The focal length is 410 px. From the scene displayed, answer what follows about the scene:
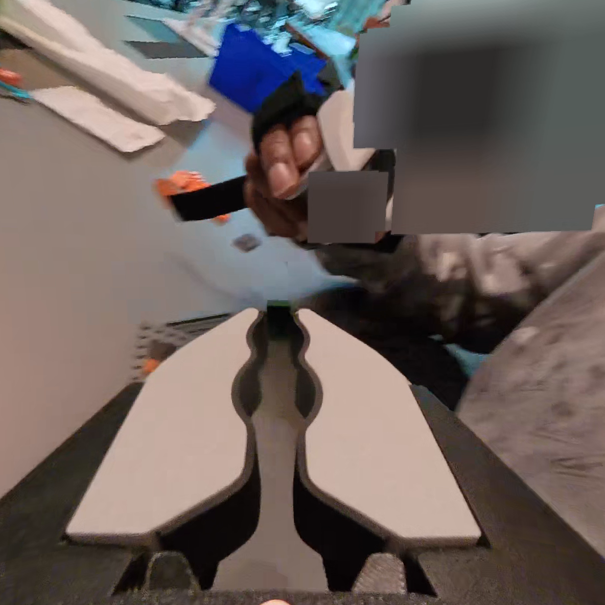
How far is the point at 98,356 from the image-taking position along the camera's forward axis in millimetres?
230

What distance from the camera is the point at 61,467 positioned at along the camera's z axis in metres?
0.068

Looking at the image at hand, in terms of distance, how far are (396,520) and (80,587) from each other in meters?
0.047

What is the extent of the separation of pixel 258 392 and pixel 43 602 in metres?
0.064

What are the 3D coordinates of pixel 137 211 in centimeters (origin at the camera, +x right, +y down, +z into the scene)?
(-14.6, -7.7, 36.1)

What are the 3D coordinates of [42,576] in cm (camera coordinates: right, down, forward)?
(-3.6, 3.8, 5.1)

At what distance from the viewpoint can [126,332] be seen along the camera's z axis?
0.256 metres

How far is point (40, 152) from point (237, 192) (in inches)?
7.23

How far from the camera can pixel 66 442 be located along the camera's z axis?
0.073 metres

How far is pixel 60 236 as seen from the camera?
285 millimetres

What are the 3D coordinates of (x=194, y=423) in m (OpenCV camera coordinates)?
(-0.022, 0.025, 0.079)

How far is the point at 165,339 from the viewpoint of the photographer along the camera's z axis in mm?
270

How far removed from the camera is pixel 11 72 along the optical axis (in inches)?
16.26

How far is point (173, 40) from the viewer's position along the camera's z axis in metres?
0.947

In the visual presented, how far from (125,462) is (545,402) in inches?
12.16

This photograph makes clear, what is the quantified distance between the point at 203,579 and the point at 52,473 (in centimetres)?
14.0

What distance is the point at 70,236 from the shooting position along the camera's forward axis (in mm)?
291
